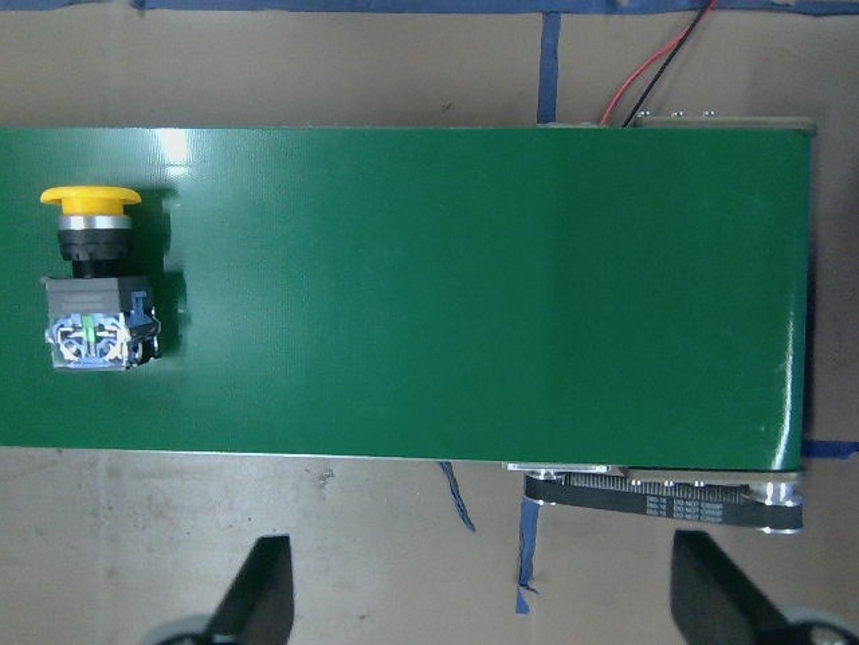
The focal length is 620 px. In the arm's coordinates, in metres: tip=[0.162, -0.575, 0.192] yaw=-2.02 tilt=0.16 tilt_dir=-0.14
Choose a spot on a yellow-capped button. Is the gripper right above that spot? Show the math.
Yellow-capped button: at (78, 200)
Spot straight below the gripper: (473, 460)
Error right in the picture: about -0.166 m
Error up in the picture: about 0.117 m
Picture right, in the arm's axes = (cos(yaw), sin(yaw)) = (cos(-2.02), sin(-2.02)) = (-0.434, -0.901)
Picture up, in the arm's axes = (-sin(yaw), cos(yaw)) = (0.901, -0.434)
Move = error right * picture right + error up * picture up = -0.166 * (-0.434, -0.901) + 0.117 * (0.901, -0.434) = (0.177, 0.099) m
Target = tip + move = (0.162, -0.575) + (0.177, 0.099) = (0.339, -0.476) m
Length of the move = sqrt(0.177^2 + 0.099^2) = 0.203 m
Lined up (within 0.02 m)? 0.203 >= 0.02, so no
